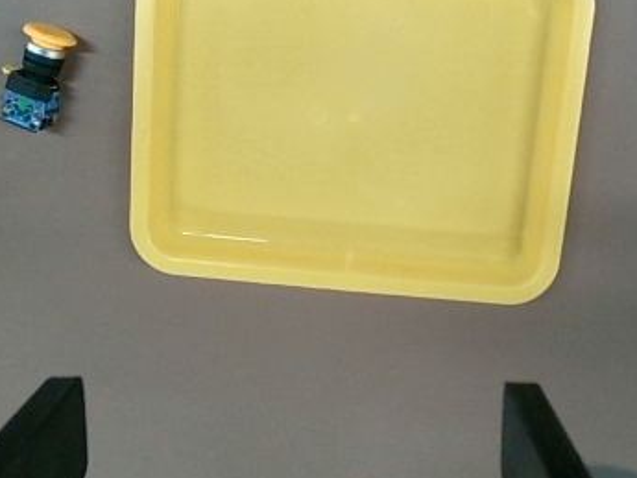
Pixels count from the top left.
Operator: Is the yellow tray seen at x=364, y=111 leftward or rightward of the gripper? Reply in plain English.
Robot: In the photo, the yellow tray seen at x=364, y=111 is found to the right of the gripper.
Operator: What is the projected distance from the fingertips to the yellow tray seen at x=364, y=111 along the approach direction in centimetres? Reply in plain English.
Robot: Only counting the approach direction, the yellow tray seen at x=364, y=111 is forward of the fingertip plane by 40.6 cm.
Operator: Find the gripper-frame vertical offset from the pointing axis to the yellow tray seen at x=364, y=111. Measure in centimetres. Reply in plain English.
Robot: Measured in the wrist cam image, the yellow tray seen at x=364, y=111's vertical distance from the end effector's aim line is 3.5 cm up.
